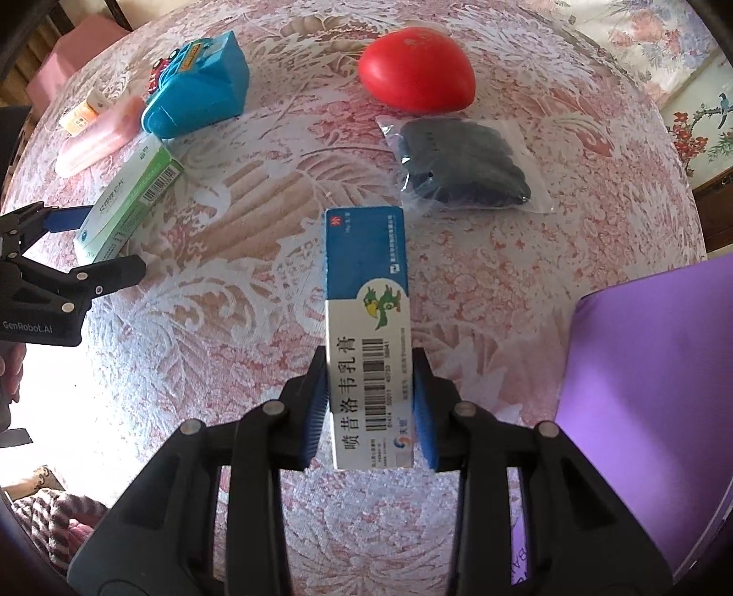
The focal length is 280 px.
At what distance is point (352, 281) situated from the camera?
4.06 inches

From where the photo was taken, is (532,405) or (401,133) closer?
(532,405)

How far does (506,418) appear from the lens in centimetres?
12.2

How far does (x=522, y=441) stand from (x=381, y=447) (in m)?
0.054

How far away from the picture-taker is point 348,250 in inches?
4.13

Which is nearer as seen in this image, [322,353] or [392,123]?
[322,353]

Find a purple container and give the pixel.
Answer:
[649, 394]

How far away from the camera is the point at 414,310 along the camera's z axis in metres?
0.132

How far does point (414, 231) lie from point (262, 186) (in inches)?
3.46

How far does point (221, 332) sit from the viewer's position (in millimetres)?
131

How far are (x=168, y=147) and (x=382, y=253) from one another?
187 millimetres

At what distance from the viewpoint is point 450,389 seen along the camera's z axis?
0.088 m

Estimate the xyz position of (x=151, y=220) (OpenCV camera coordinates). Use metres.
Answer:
(-0.145, -0.044, 0.142)

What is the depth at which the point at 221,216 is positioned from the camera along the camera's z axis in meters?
0.141

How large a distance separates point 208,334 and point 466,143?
0.583 feet

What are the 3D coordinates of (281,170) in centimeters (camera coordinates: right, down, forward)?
(-5.1, -6.6, 14.6)

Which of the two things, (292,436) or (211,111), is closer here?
(292,436)

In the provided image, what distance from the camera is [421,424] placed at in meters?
0.082
